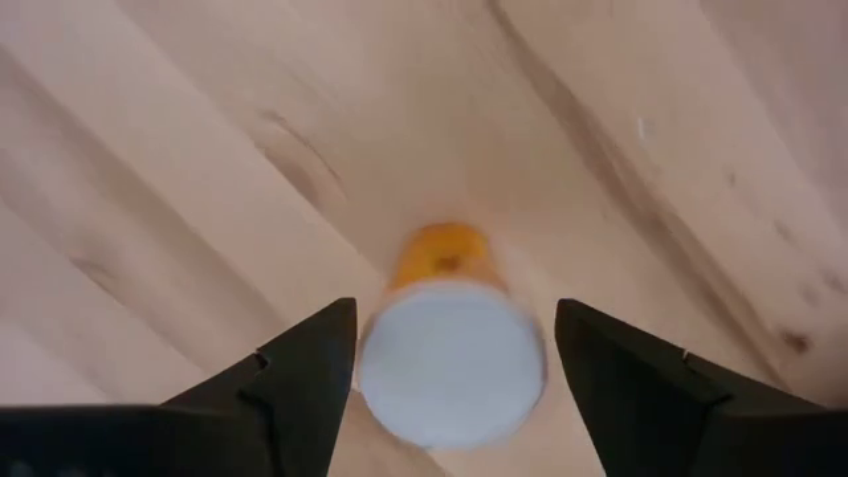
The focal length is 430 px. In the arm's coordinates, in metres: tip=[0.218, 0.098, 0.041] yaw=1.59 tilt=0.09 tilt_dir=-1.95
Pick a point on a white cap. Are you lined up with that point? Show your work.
White cap: pixel (451, 365)
Where the gripper would land: (462, 313)
Offset right in the picture: about -0.002 m
Offset up in the picture: about -0.006 m
Picture right, in the arm's axes = (cos(yaw), sin(yaw)) = (cos(1.59), sin(1.59)) = (-0.019, 1.000)
Picture up, in the arm's axes = (-sin(yaw), cos(yaw)) = (-1.000, -0.019)
Move = offset right * picture right + offset up * picture up = -0.002 * (-0.019, 1.000) + (-0.006) * (-1.000, -0.019) = (0.006, -0.002) m
New position = tip + move = (0.218, 0.098) + (0.006, -0.002) = (0.224, 0.096) m
Distance to move = sqrt(0.006^2 + (-0.002)^2) = 0.006 m
Lined up (within 0.02 m)? 0.006 < 0.02, so yes
